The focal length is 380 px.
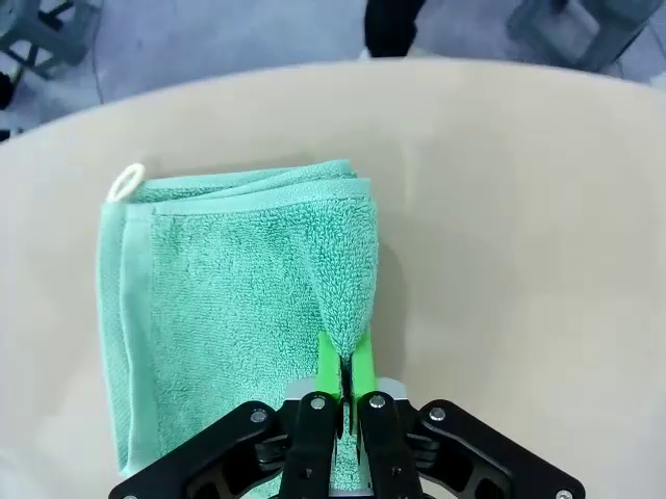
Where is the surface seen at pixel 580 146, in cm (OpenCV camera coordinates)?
(14.2, -6.4, 17.9)

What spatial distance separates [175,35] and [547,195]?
1483 millimetres

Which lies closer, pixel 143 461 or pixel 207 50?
pixel 143 461

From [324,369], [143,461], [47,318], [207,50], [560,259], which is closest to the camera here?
[324,369]

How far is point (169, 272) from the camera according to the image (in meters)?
0.16

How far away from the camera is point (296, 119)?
0.20 metres

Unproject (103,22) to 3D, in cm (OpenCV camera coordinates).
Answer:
(-106.2, -107.8, 124.7)

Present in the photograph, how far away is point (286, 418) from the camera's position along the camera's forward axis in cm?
10.3

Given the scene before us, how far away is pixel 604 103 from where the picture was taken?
0.570 ft

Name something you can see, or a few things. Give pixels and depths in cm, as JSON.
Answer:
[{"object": "mint green terry towel", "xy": [240, 301], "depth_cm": 15.6}]

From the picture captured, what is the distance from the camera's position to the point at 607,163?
176 millimetres

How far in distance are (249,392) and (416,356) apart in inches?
3.65

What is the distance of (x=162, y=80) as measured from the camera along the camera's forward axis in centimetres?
119.2

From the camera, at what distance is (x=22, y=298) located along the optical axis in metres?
0.25

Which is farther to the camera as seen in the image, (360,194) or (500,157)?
(500,157)

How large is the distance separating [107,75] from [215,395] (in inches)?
64.00

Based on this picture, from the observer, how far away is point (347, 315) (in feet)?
0.43

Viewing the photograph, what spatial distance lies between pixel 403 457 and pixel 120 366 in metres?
0.15
